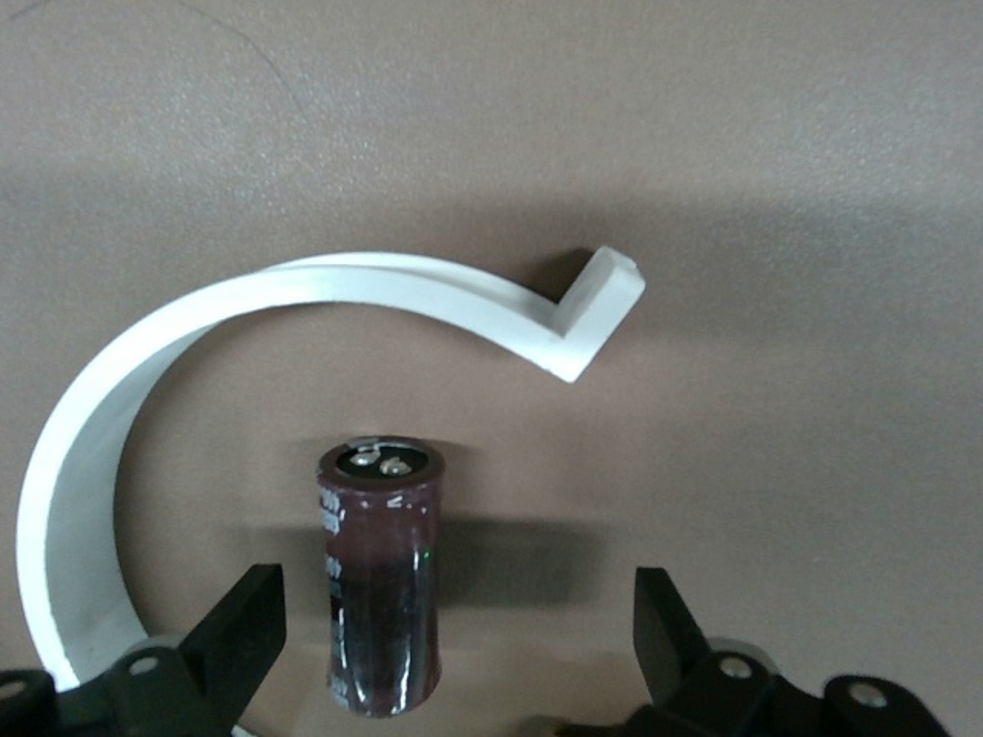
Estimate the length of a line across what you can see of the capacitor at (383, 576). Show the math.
True size ≈ 2.5 cm
Endpoints: (329, 576), (436, 576)
Size in the image = 436 - 329 = 107 px
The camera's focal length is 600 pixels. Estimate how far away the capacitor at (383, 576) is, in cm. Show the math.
Distance from the camera = focal length × true size / size in the image = 600 × 2.5 / 107 = 14.0 cm
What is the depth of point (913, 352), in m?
0.145
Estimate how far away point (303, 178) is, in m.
0.135
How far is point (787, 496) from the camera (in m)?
0.156
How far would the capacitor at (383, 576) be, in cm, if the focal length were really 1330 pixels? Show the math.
Distance from the camera = focal length × true size / size in the image = 1330 × 2.5 / 107 = 31.1 cm
